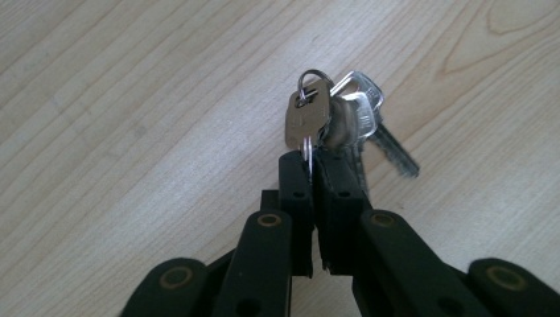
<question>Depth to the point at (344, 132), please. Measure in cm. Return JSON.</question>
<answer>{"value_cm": 9.2}</answer>
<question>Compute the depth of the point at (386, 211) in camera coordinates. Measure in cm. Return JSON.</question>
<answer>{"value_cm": 7.5}</answer>
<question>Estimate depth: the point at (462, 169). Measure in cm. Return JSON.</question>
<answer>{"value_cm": 12.1}</answer>
